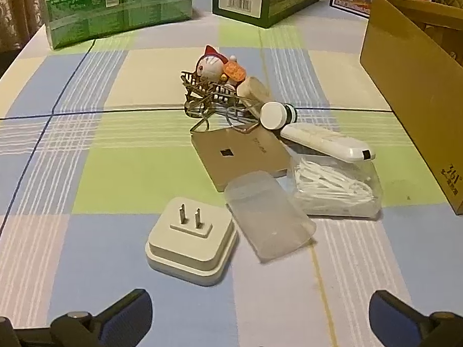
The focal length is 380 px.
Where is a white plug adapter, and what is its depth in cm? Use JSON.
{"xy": [192, 244], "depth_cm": 28.2}
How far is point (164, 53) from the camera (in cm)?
55.0
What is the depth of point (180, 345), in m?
0.25
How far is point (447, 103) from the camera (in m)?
0.36
